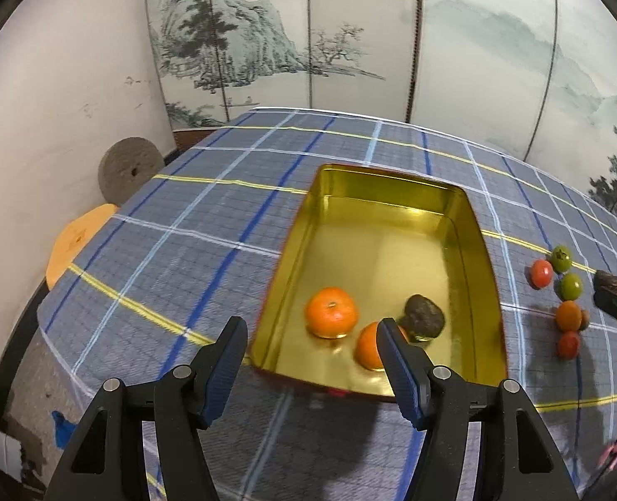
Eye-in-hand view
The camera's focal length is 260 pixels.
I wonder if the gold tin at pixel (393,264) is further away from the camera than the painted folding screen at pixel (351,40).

no

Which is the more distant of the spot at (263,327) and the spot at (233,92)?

the spot at (233,92)

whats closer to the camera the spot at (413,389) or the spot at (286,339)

the spot at (413,389)

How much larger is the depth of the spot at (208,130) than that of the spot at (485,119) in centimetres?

about 70.6 centimeters

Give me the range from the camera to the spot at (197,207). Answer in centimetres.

about 31.8 centimeters

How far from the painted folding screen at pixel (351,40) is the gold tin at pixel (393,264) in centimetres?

about 94.5 centimeters

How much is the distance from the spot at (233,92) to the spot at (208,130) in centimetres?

about 33.8 centimeters

